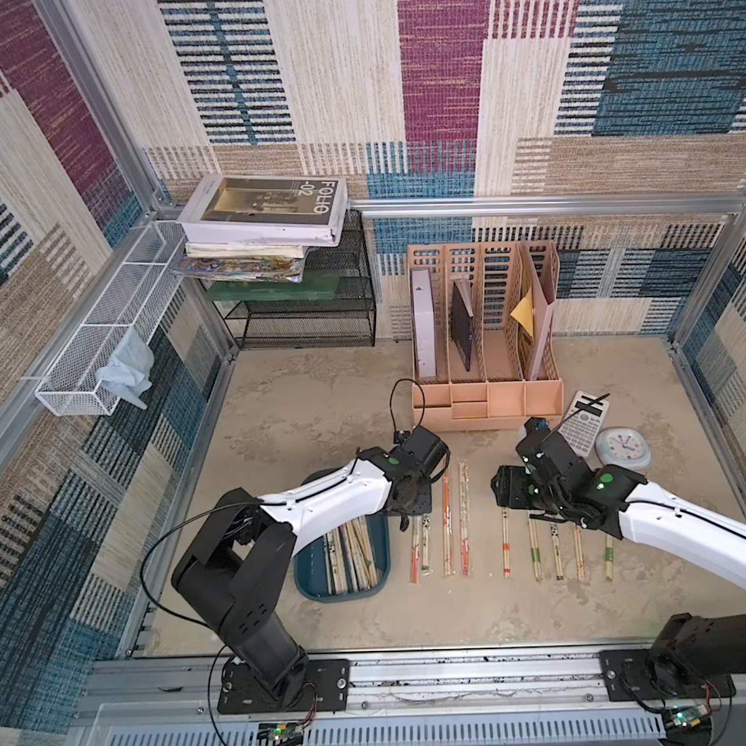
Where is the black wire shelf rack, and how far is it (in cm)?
(349, 321), 122.2 cm
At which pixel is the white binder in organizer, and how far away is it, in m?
(422, 296), 1.039 m
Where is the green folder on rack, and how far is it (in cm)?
(316, 286), 104.9 cm
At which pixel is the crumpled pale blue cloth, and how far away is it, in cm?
(128, 373), 67.6 cm
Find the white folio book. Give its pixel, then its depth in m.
(295, 211), 0.847 m
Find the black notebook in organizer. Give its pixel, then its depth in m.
(461, 299), 1.070 m
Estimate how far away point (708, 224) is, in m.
1.03
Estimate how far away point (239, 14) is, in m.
0.72
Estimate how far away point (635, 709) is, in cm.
73.2
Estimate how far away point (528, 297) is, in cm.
92.4
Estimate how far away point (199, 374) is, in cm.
114.4
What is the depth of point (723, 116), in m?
0.86
